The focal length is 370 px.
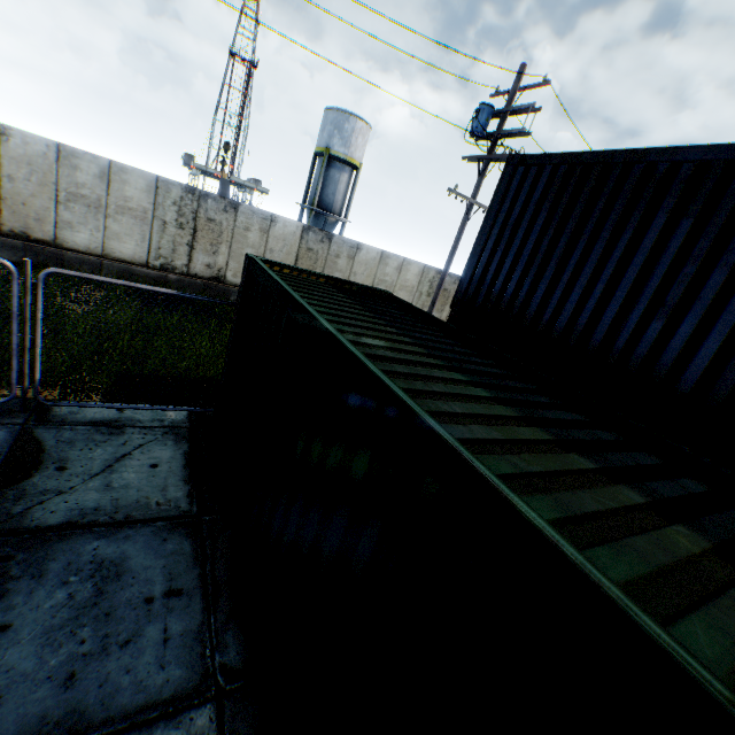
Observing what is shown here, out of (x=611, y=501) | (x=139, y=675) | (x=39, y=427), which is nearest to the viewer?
(x=611, y=501)

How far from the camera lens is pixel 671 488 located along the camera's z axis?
2305 millimetres

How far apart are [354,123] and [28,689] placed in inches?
1359

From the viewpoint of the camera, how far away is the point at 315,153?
103 ft

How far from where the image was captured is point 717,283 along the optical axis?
13.7 ft

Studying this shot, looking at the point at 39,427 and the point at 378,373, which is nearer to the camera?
the point at 378,373

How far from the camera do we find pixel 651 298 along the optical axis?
4699 millimetres

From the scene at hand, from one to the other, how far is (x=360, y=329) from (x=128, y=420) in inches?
176

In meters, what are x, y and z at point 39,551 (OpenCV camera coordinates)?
(-3.22, 1.81, 3.61)

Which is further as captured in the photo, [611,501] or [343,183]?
[343,183]

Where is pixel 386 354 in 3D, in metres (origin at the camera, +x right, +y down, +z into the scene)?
(0.16, -0.11, 3.14)

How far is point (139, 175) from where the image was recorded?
448 inches

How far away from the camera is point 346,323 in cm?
378

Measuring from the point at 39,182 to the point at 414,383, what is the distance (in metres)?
13.6

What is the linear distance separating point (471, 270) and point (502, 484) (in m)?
6.53

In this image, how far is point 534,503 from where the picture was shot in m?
1.62

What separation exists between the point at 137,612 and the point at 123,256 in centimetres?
1203

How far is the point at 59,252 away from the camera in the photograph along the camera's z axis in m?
11.3

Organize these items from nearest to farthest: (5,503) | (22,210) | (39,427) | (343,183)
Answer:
(5,503) → (39,427) → (22,210) → (343,183)

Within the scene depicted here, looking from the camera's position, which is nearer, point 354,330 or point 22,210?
point 354,330

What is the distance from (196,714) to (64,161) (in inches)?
537

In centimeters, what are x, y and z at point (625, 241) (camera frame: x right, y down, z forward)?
(353, -172, 504)

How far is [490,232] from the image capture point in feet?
23.2
